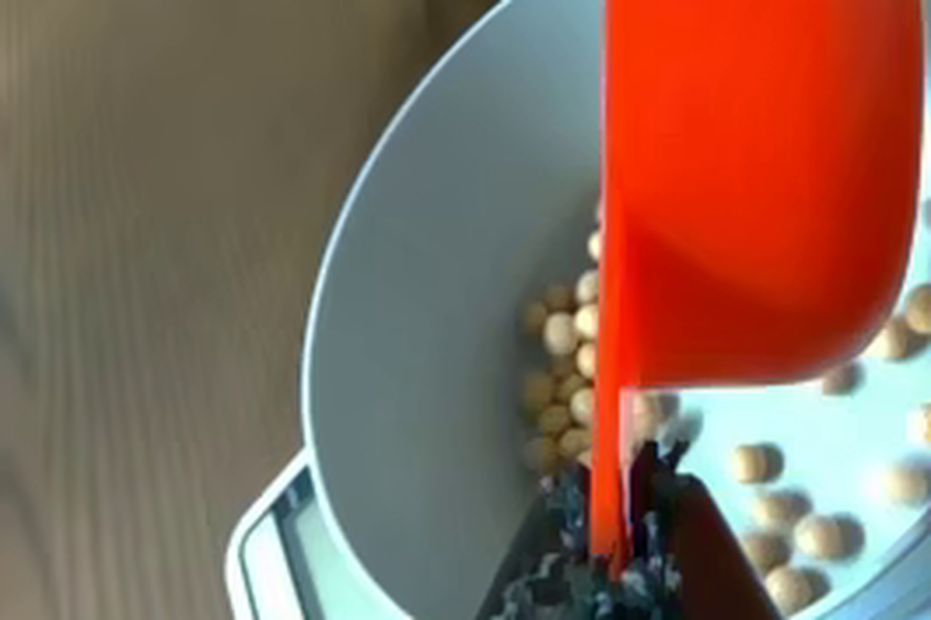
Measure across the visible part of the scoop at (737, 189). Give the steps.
Real span: about 2.8 cm
Edge pixels: (604, 185), (915, 195)
Apparent span = sqrt((915 - 604)^2 + (195 - 185)^2) = 311 px
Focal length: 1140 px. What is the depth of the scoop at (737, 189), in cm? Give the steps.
Distance from the camera = focal length * real span / apparent span = 1140 * 2.8 / 311 = 10.3 cm
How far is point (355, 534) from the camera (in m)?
0.158
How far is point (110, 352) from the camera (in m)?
0.367
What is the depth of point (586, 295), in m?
0.210
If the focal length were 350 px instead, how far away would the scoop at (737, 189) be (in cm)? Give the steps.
Distance from the camera = focal length * real span / apparent span = 350 * 2.8 / 311 = 3.2 cm
